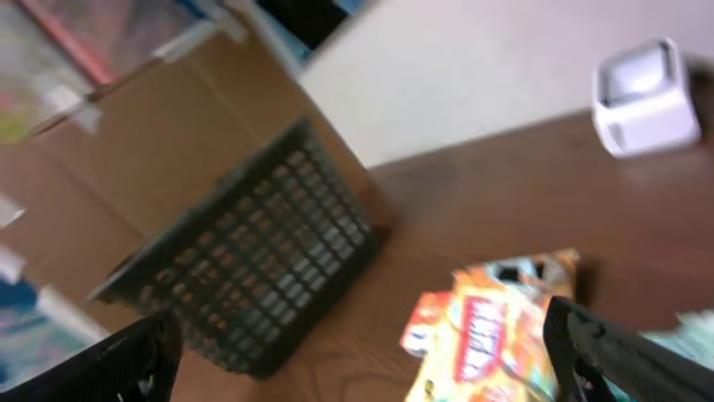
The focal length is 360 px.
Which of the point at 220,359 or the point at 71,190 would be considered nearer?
the point at 220,359

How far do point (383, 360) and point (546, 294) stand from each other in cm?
21.7

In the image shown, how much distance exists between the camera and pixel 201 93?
926 millimetres

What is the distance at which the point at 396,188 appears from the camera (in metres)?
0.86

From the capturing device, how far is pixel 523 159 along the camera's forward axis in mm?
600

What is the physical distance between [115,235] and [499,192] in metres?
0.83

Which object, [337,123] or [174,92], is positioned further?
[337,123]

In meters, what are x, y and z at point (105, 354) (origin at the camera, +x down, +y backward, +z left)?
(0.029, -0.068, 0.047)

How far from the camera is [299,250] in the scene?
585mm

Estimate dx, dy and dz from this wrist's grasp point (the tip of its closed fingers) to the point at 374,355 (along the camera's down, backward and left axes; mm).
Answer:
(165, -368, -26)

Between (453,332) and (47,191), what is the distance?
88.1cm

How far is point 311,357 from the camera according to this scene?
54.3 centimetres

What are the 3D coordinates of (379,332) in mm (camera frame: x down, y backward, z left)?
(180, -489, -35)

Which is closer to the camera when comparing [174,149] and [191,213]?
[191,213]

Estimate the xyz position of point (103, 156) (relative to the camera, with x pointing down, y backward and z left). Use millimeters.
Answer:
(-97, -823, 574)

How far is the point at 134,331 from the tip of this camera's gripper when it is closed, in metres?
0.05

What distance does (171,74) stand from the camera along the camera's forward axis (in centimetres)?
89.6

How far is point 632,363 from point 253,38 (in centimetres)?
109.3

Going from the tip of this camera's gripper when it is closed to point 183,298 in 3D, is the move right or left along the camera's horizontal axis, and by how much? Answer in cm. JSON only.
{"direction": "left", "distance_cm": 23.5}

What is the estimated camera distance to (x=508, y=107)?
69.7cm

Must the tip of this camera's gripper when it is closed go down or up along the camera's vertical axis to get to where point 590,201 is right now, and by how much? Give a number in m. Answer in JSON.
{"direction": "up", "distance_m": 0.032}

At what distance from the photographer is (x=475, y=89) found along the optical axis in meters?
0.72

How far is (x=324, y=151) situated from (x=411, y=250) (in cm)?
21.8

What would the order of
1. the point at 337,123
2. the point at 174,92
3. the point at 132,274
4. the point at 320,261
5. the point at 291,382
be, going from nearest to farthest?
1. the point at 132,274
2. the point at 291,382
3. the point at 320,261
4. the point at 174,92
5. the point at 337,123

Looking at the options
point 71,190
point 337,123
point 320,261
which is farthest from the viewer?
point 337,123

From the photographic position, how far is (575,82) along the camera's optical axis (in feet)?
1.91

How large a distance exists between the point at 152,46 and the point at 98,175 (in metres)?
0.34
